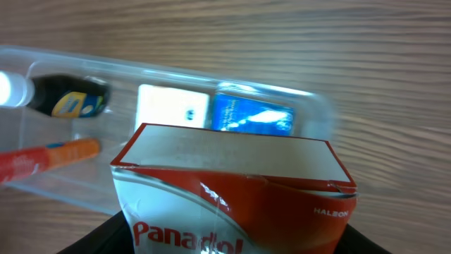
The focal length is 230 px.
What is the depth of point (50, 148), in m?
0.24
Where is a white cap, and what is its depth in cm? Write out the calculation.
Location: (16, 85)
Endpoints: (17, 73), (17, 106)
Apparent size = 106 - 73 = 33 px
True size ≈ 3.0 cm
Distance = focal length * true size / apparent size = 230 * 3.0 / 33 = 20.9 cm
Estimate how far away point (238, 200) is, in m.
0.06
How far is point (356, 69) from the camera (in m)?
0.26
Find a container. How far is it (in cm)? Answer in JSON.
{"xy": [77, 184], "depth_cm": 32.0}
